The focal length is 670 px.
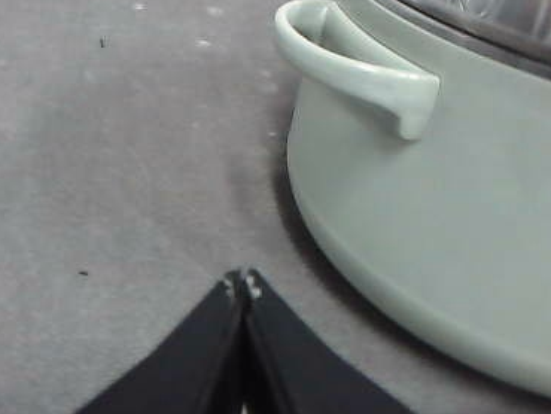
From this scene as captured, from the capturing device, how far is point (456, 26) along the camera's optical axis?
0.217 m

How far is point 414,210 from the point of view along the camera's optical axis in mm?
251

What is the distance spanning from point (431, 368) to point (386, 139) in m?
0.103

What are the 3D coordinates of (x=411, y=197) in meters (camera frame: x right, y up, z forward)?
(0.050, 0.004, 0.250)

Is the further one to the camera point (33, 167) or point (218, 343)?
point (33, 167)

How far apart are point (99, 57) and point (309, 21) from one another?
25.5cm

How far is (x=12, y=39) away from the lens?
0.478 meters

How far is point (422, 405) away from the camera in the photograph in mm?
275

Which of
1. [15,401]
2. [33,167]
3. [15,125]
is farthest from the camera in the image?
[15,125]

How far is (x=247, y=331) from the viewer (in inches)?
4.27

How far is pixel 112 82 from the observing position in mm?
448

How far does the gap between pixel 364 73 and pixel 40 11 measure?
1.295ft

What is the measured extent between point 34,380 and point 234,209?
0.137 metres

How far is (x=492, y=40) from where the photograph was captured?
8.30 inches

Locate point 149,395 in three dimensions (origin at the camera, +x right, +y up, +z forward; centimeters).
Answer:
(-1.6, -2.3, 8.6)

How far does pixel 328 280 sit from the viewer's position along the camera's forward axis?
0.322 m

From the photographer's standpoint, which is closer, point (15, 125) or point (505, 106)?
point (505, 106)

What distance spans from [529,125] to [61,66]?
1.118 feet

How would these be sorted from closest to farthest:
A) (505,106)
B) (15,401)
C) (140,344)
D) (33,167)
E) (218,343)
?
1. (218,343)
2. (505,106)
3. (15,401)
4. (140,344)
5. (33,167)

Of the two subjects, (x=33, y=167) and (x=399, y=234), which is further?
(x=33, y=167)

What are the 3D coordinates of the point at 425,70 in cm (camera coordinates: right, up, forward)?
(5.0, 4.6, 22.8)

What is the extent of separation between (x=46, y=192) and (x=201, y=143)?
0.323 feet

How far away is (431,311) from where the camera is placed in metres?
0.265
